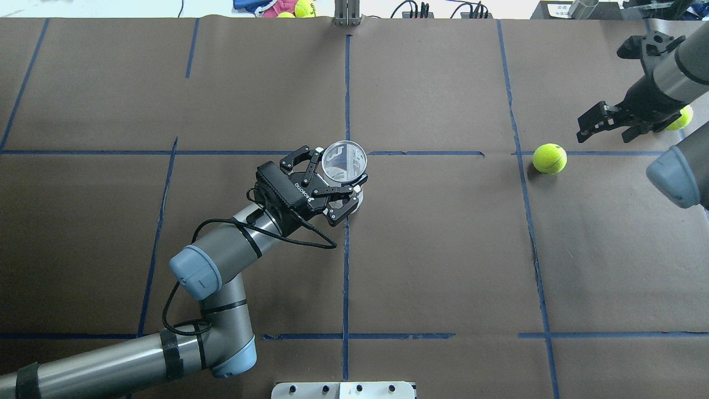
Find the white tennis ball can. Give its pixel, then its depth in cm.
(344, 160), 74.5 cm
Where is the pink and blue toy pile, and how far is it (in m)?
(261, 9), 1.164 m
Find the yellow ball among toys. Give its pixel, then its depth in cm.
(303, 9), 111.6 cm
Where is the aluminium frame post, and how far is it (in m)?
(346, 11), 0.990 m
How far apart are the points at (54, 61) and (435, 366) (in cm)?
115.8
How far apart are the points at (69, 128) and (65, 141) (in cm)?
3.1
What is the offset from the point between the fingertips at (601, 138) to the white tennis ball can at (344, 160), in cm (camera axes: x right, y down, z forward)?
-49.0, 4.3, 0.6
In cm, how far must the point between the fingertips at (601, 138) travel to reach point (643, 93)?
15.4
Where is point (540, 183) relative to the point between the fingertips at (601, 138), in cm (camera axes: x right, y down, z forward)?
-5.3, 8.1, 13.3
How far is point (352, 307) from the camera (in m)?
0.777
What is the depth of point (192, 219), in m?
0.836
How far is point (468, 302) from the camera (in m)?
0.783
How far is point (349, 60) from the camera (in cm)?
98.6
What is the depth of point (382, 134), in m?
0.913
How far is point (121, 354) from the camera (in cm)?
55.1
